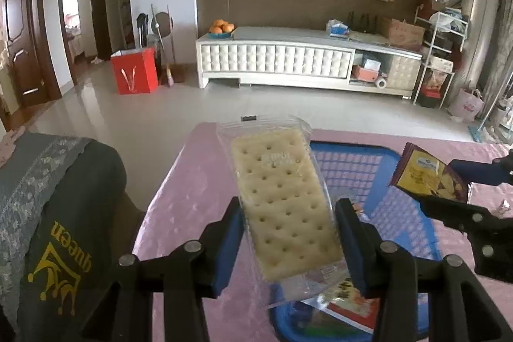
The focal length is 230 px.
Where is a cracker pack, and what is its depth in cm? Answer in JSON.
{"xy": [286, 202], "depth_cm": 10.2}
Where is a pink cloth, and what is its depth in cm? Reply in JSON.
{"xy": [173, 190], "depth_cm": 37.5}
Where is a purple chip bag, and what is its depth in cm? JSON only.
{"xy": [429, 177], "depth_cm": 15.1}
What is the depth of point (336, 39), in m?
1.464
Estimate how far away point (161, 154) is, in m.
1.071
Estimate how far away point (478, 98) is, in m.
1.384
